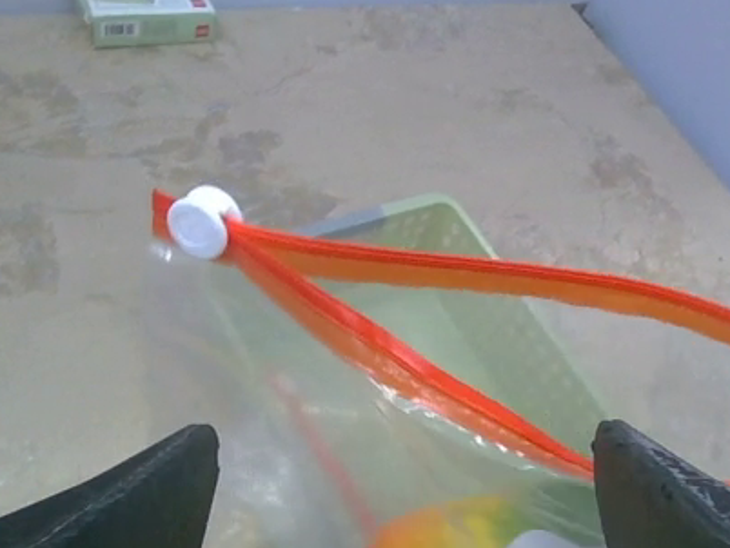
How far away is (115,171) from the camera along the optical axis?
0.592 m

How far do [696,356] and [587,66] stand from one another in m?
0.425

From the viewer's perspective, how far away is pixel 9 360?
1.563 feet

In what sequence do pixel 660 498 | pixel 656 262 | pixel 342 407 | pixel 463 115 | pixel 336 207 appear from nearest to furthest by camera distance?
pixel 660 498, pixel 342 407, pixel 336 207, pixel 656 262, pixel 463 115

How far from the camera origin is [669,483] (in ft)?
0.327

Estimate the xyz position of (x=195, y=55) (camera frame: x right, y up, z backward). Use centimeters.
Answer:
(-15.8, 20.6, -70.1)

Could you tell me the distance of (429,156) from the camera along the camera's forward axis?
70.1 centimetres

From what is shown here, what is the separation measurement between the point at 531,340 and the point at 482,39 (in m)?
0.482

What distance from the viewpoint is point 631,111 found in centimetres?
85.2

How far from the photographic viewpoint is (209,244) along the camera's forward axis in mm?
173

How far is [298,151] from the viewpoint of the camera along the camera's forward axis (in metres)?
0.660

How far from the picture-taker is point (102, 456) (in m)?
0.452

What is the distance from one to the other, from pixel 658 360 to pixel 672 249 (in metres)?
0.155

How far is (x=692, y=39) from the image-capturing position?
86.4 cm

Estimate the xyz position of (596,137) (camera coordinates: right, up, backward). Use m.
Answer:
(0.266, 0.158, -0.799)

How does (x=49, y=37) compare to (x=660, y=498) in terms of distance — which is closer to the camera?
(x=660, y=498)

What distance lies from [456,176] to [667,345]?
258 millimetres

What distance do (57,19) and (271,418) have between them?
43.5 cm

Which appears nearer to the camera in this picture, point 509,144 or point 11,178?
point 11,178

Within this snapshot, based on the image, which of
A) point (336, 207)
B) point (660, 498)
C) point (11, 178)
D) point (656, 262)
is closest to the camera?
point (660, 498)

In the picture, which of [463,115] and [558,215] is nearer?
[558,215]

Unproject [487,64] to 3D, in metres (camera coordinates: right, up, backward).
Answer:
(0.144, 0.243, -0.826)

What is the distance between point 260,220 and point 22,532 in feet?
1.693
